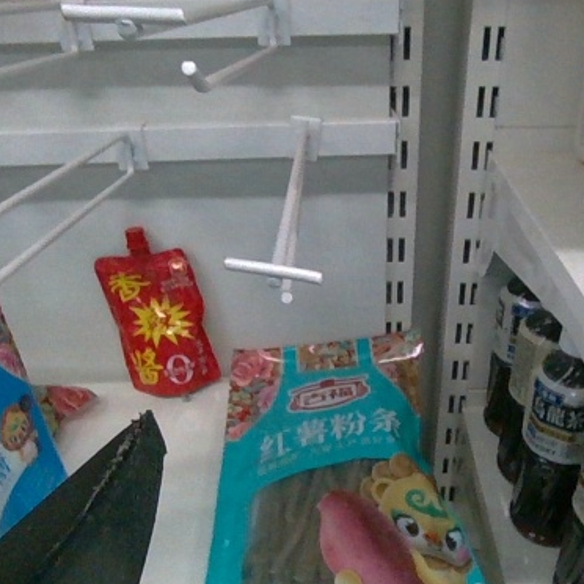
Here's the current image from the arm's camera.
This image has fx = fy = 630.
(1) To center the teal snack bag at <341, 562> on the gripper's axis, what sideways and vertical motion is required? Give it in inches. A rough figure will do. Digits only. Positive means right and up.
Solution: [-1, -12]
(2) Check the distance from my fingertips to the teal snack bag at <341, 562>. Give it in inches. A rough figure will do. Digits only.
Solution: 14
